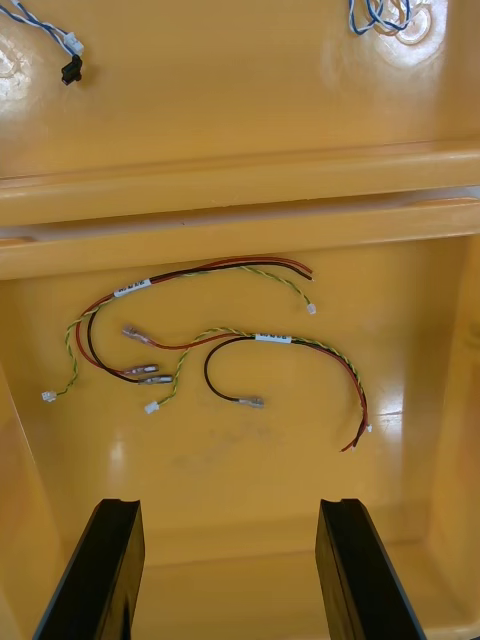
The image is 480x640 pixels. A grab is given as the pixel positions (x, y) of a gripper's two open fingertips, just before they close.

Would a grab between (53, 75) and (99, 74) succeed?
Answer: Yes

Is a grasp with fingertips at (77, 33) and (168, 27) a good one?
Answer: No

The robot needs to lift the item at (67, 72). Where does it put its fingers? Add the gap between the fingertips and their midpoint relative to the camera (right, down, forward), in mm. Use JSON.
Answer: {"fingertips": [[27, 71], [122, 64]], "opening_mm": 46, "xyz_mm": [-76, -123, 191]}

